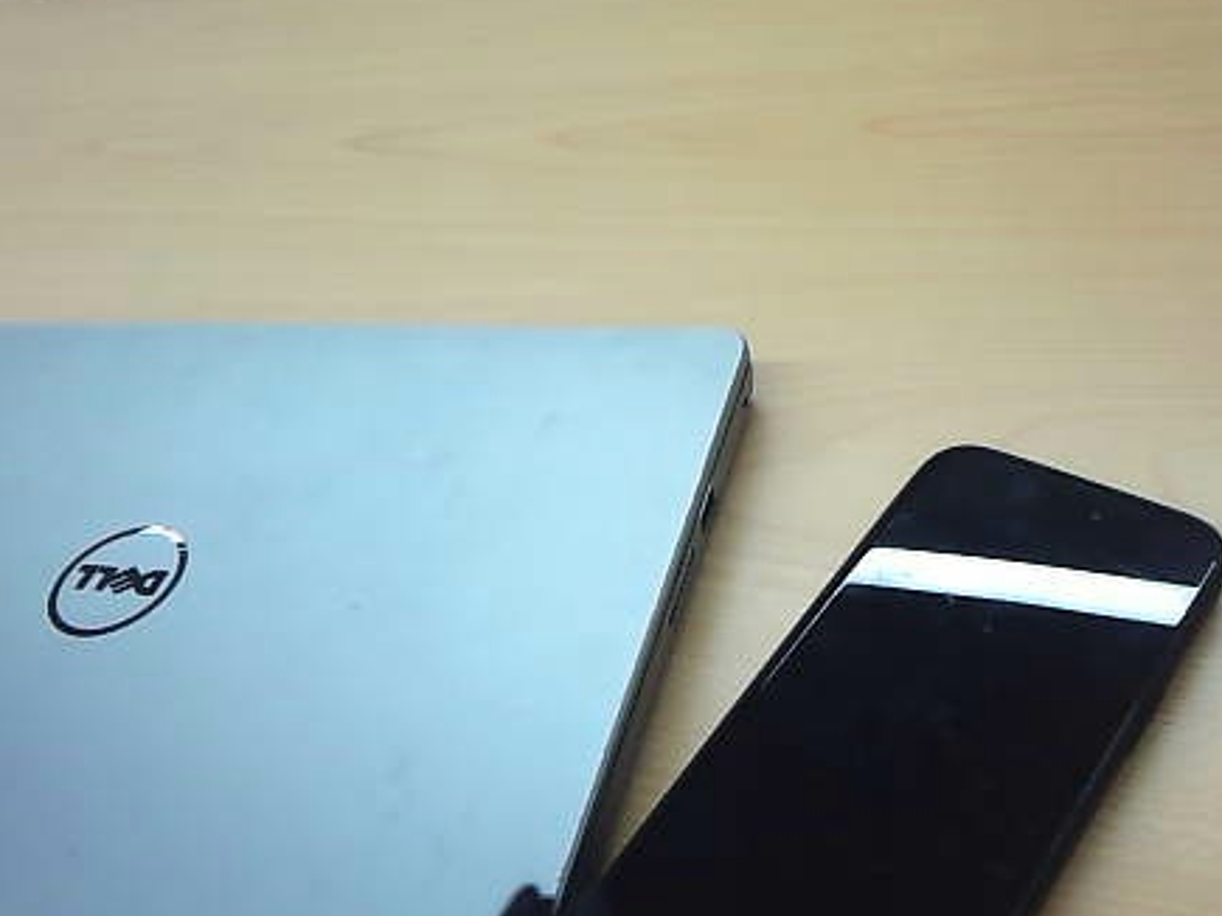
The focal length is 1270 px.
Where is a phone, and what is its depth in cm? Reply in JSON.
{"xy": [832, 886], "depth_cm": 26.5}
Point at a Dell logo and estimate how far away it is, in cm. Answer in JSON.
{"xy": [127, 571], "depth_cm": 36.7}
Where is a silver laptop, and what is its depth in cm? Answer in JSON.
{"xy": [259, 675], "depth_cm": 32.8}
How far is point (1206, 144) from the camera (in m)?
0.447
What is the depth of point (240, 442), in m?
0.400
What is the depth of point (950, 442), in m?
0.366
